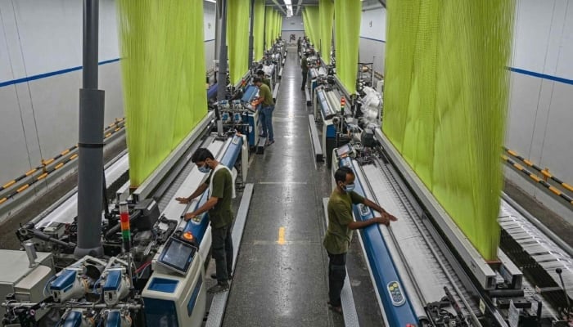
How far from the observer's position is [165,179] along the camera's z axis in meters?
4.92

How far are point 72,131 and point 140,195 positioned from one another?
5681mm

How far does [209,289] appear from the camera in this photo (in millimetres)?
4699

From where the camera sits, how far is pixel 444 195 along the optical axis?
10.8 ft

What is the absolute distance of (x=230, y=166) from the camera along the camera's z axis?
19.9 ft

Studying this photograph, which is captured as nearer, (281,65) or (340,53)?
(340,53)

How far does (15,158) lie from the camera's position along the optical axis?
666 centimetres

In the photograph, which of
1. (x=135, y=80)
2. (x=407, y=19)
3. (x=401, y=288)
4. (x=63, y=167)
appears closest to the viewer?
(x=401, y=288)

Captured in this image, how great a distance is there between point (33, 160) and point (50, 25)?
2.55 metres

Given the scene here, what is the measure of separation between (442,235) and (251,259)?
279 centimetres

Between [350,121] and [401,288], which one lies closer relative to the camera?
[401,288]

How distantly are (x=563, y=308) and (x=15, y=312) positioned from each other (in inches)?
137

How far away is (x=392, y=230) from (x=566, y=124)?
4.39 m

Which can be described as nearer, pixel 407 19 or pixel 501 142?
pixel 501 142

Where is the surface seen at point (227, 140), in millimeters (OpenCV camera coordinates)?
(-1012, -398, 6945)

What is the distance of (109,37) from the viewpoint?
10219mm

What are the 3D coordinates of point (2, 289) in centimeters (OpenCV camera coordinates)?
(-185, 82, 265)

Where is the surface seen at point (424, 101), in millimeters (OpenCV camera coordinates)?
(1269, -569, 3748)

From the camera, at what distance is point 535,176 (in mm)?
7098

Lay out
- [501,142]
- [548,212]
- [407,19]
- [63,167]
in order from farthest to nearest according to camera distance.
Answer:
[63,167] > [548,212] > [407,19] > [501,142]

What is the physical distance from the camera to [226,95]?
9281 millimetres

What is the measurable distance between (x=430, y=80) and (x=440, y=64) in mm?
342

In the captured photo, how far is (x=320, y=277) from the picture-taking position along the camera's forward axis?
5074 millimetres
